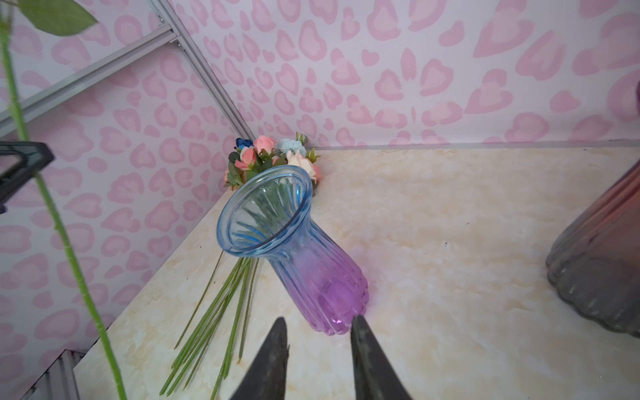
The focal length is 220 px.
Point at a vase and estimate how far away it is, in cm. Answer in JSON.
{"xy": [267, 227], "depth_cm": 24.9}
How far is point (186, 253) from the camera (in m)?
0.599
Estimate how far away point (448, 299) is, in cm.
29.3
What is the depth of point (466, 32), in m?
0.354
